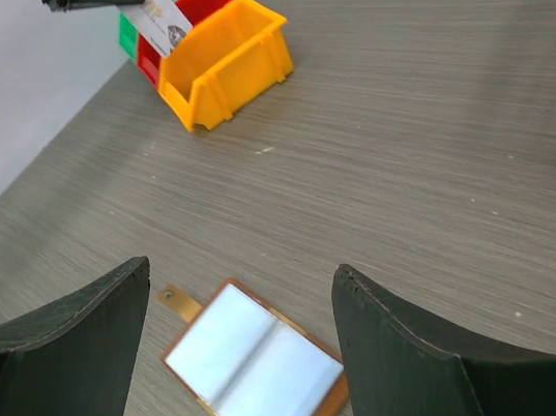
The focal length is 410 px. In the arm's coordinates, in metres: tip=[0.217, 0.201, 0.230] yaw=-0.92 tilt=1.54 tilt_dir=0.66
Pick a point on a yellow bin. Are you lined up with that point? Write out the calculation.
Yellow bin: pixel (234, 56)
Going straight down, the gripper lands at: (349, 406)
Gap right in the picture: about -0.061 m
Gap up in the picture: about 0.383 m
Picture right, in the arm's axes = (cos(yaw), sin(yaw)) = (cos(-0.92), sin(-0.92)) = (0.606, -0.796)
Picture up, in the arm's axes = (-sin(yaw), cos(yaw)) = (0.796, 0.606)
Move = gap right * picture right + gap up * picture up = -0.061 * (0.606, -0.796) + 0.383 * (0.796, 0.606) = (0.268, 0.281) m
Target = tip + move = (0.217, 0.201) + (0.268, 0.281) = (0.485, 0.482) m
Length of the move = sqrt(0.268^2 + 0.281^2) = 0.388 m
Lined up (within 0.02 m)? 0.388 >= 0.02, so no
